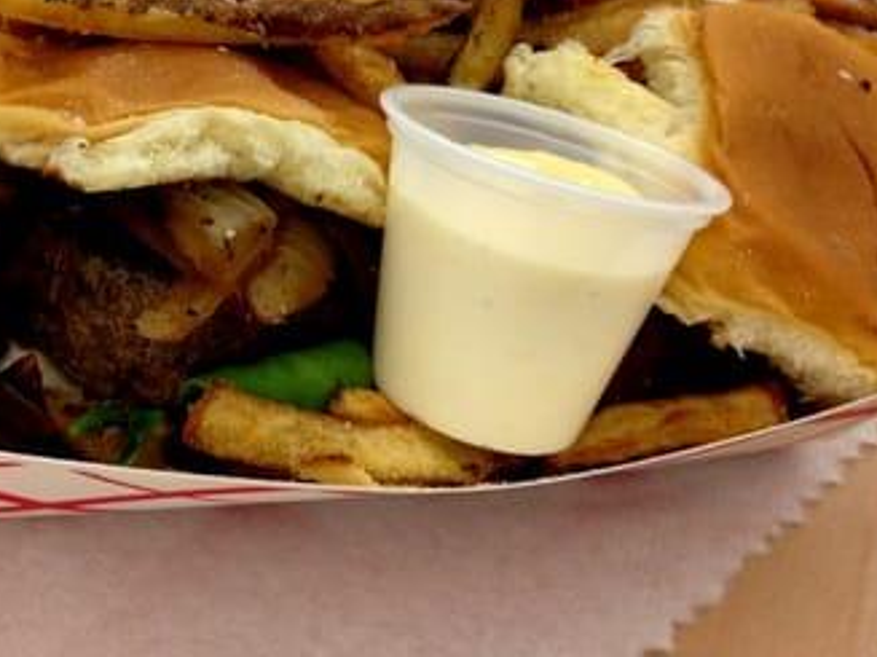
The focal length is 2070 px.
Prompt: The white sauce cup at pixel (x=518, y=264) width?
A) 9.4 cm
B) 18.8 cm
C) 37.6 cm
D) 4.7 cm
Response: D) 4.7 cm

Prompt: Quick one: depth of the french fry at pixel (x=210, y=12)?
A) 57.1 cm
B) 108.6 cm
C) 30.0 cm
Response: C) 30.0 cm

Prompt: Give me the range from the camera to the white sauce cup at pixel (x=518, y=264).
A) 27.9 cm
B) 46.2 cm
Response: A) 27.9 cm

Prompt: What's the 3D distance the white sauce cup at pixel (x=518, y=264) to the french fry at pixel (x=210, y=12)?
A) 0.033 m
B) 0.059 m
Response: B) 0.059 m

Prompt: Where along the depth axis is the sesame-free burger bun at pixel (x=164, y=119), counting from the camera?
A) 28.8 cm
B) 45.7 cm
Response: A) 28.8 cm

